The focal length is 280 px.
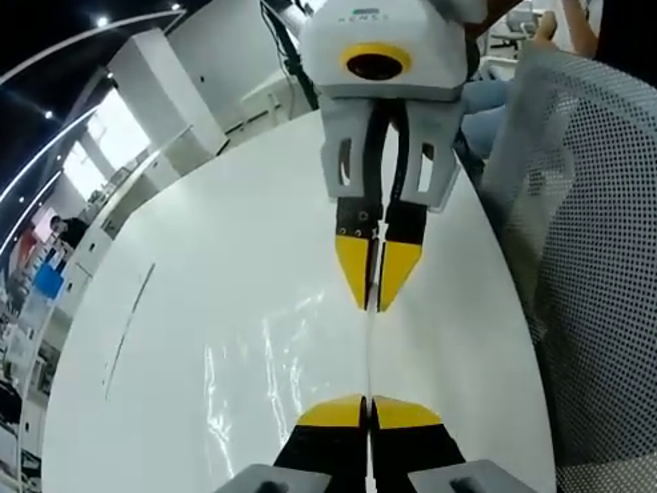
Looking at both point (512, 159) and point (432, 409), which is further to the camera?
point (512, 159)

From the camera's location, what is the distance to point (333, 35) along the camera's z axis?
0.095 m

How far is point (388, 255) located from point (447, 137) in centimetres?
7.5

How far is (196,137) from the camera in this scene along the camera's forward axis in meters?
3.407

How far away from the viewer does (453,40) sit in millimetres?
83

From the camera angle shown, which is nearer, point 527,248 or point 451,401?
point 451,401

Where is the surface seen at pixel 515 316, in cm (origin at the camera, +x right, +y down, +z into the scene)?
(13.7, 5.1, 17.1)

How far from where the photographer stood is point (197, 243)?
47.4 cm

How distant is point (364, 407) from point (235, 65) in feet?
16.082

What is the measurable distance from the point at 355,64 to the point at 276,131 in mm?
703

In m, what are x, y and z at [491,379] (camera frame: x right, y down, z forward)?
(0.108, 0.089, 0.152)

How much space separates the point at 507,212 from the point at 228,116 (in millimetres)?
4988

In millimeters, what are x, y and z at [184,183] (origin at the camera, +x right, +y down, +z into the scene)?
(-489, -216, 849)

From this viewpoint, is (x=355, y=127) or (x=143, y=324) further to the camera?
(x=143, y=324)

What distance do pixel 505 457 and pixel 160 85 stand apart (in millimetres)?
4335

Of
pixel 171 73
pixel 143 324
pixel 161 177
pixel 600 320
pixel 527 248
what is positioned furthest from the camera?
pixel 171 73

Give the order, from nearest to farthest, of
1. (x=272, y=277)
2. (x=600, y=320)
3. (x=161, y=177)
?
(x=600, y=320) → (x=272, y=277) → (x=161, y=177)

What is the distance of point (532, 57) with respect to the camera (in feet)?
0.484

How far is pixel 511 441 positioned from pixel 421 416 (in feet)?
0.353

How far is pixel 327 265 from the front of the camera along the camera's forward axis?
0.292 metres

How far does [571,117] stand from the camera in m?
0.129

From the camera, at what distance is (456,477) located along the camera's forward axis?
1.78 inches

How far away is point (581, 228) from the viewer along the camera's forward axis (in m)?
0.134
